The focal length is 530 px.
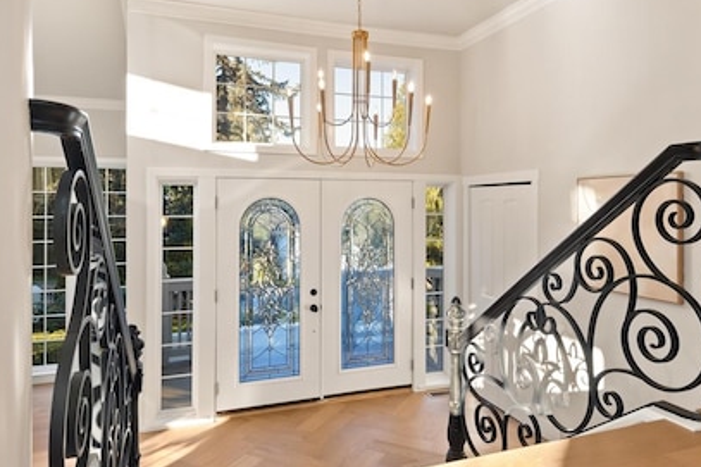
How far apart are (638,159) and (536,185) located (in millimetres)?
904

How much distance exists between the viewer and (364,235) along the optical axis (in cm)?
462

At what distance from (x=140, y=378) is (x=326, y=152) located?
2.92 m

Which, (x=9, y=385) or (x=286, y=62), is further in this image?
(x=286, y=62)

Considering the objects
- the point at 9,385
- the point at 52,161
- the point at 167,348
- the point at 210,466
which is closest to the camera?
the point at 9,385

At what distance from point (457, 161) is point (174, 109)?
98.2 inches

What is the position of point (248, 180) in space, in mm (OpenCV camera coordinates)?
(-814, -438, 4249)

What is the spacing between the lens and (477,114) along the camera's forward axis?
15.0 ft

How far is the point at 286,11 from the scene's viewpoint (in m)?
4.07

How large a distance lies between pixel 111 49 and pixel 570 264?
4455 millimetres

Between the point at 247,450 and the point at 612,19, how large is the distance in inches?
146

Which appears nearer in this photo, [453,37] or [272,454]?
[272,454]

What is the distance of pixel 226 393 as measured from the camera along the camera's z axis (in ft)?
14.1

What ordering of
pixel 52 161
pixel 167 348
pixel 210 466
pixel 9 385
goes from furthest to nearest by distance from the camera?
pixel 52 161
pixel 167 348
pixel 210 466
pixel 9 385

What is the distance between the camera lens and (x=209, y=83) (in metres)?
4.10

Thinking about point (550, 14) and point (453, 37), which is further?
point (453, 37)

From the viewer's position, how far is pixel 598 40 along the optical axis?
10.5ft

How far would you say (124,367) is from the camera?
159cm

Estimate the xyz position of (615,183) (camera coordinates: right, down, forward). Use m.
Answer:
(1.58, -0.30, 3.07)

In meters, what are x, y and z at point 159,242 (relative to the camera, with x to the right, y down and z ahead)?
(-1.44, 0.06, 4.02)

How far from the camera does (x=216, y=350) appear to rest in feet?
13.9

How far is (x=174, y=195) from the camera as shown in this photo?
4.21 m

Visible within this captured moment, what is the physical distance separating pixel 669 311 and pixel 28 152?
3045 millimetres
